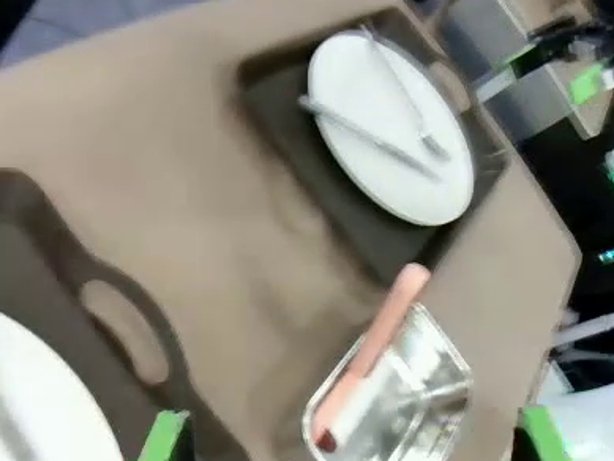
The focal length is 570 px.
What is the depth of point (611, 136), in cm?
171.9
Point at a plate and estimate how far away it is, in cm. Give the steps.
Location: (352, 81)
Opposite edges: (326, 39), (454, 218)
Size in pixels = sqrt((454 - 326)^2 + (218 - 39)^2) = 220 px
True size: about 25.2 cm
Distance = focal length * true size / size in pixels = 570 * 25.2 / 220 = 65.3 cm
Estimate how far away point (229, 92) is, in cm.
52.5
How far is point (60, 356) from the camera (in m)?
0.340
